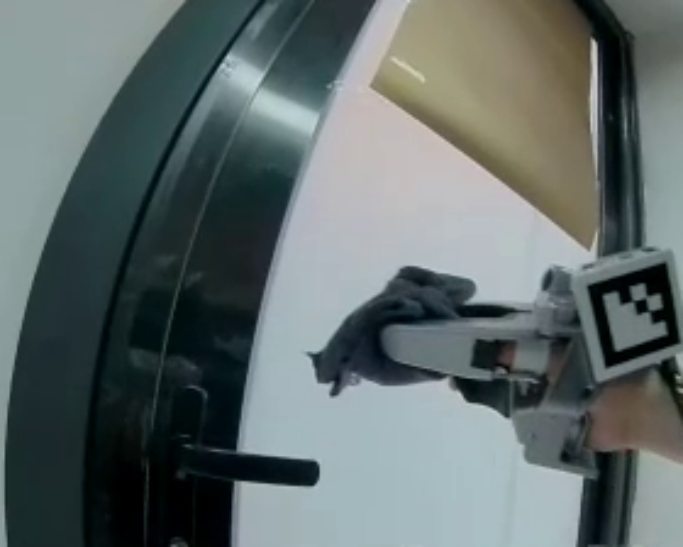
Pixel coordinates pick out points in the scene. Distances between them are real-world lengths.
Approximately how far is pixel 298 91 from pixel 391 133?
13.6cm

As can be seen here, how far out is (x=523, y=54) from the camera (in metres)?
0.689

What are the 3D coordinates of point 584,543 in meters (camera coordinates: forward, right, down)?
(0.495, 0.458, 0.543)

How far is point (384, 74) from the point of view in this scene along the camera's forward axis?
0.531 meters

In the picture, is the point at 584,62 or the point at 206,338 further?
the point at 584,62

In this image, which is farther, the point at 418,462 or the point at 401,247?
the point at 401,247

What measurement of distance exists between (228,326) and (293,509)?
19.8cm

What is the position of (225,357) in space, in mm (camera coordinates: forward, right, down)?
(360, -110, 74)

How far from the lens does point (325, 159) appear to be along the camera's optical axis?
0.476 meters

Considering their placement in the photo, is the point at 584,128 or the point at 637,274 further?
the point at 584,128

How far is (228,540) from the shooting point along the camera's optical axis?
0.309 meters

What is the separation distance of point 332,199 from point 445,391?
283 mm

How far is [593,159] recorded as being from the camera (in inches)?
29.56

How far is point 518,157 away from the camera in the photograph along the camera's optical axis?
2.037 ft

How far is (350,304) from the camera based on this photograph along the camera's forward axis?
446 millimetres

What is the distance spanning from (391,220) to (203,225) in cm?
22.9

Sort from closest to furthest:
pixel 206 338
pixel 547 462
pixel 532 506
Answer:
pixel 547 462 → pixel 206 338 → pixel 532 506

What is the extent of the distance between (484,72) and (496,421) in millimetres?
603

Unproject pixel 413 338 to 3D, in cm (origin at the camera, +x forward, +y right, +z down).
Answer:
(23.1, 4.4, 4.0)

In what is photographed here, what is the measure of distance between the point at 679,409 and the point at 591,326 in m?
0.090

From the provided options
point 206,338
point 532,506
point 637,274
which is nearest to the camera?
point 637,274

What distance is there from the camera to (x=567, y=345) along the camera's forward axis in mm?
182

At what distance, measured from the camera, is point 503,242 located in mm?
577
